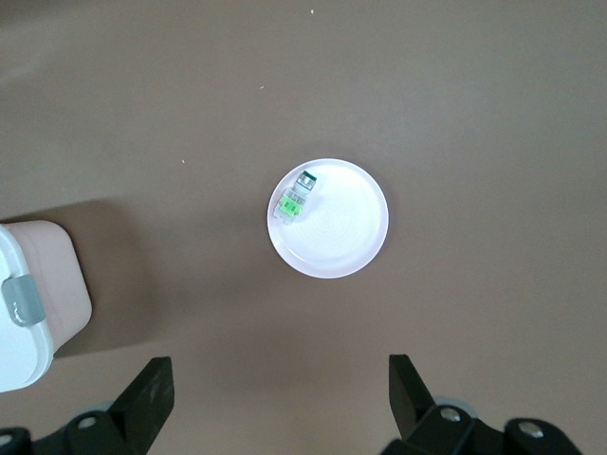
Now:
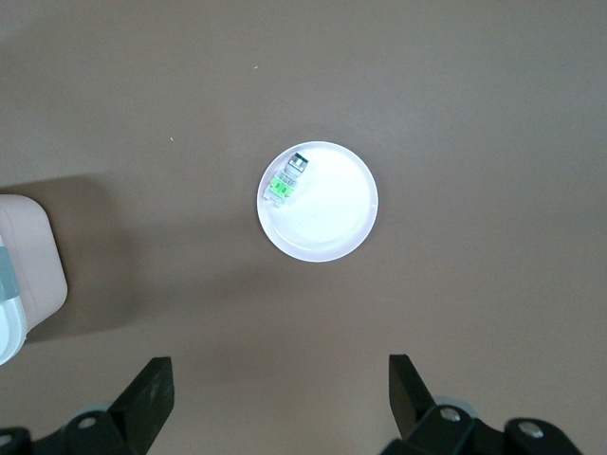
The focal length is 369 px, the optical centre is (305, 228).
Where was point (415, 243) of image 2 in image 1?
[429, 256]
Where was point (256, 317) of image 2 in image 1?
[271, 331]
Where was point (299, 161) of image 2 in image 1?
[307, 179]
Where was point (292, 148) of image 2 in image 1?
[300, 166]
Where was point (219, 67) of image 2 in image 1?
[226, 89]
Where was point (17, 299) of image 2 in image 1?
[43, 322]
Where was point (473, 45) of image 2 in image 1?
[484, 52]
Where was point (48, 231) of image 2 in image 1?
[72, 253]
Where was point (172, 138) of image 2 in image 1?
[183, 160]
